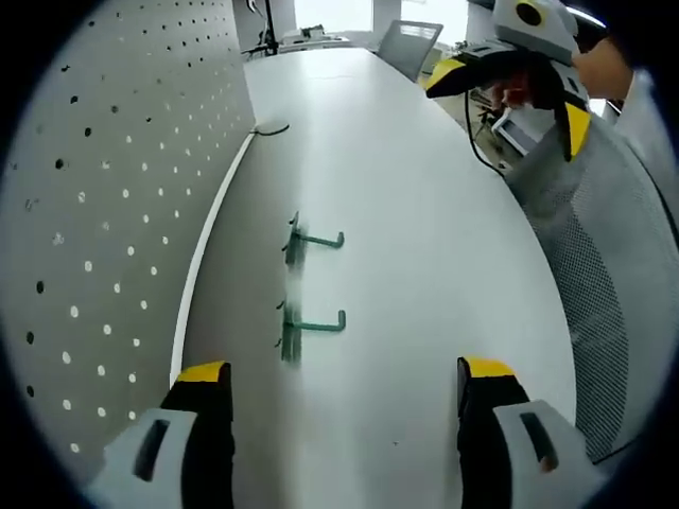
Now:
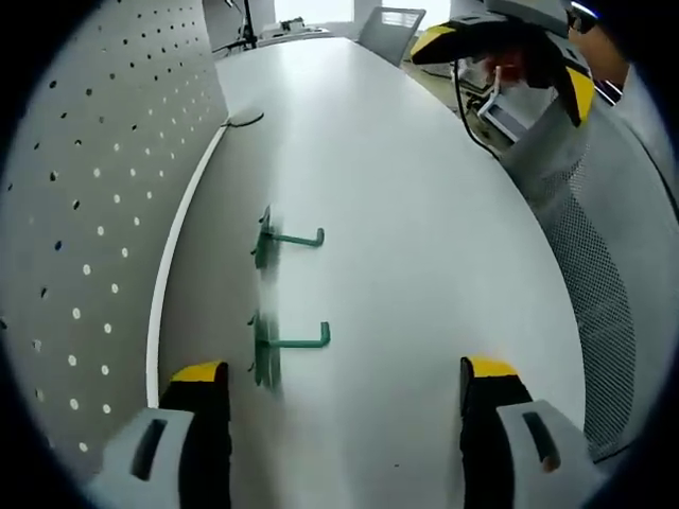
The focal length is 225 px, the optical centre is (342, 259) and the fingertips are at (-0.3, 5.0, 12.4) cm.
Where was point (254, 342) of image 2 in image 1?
[282, 322]
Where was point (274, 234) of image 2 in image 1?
[301, 235]
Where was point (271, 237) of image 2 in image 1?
[298, 237]
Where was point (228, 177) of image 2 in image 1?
[256, 185]
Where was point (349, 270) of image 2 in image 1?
[364, 269]
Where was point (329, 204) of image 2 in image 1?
[349, 211]
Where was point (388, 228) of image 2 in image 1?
[400, 235]
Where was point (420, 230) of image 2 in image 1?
[427, 239]
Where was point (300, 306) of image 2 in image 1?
[322, 297]
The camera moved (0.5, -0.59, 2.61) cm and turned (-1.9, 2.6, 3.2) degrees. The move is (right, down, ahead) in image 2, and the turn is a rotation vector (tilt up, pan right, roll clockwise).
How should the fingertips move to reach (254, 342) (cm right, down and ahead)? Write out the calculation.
In image 1: (282, 322)
Lens distortion: too large to triangulate
Depth by eye ≈ 10.9 cm
Right of the camera ≈ -4.7 cm
Down from the camera ≈ 4.5 cm
From the fingertips = (right, down, depth) - fingertips = (-4.7, 4.5, 10.9) - (-0.3, 5.0, 12.4) = (-4.4, -0.5, -1.5) cm
Between the fingers? maybe
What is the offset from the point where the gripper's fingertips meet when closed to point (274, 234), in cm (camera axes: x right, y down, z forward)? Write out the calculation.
In image 1: (301, 235)
Lens distortion: too large to triangulate
Depth by eye ≈ 14.9 cm
Right of the camera ≈ -4.7 cm
Down from the camera ≈ -1.7 cm
From the fingertips = (right, down, depth) - fingertips = (-4.7, -1.7, 14.9) - (-0.3, 5.0, 12.4) = (-4.4, -6.7, 2.5) cm
Between the fingers? no
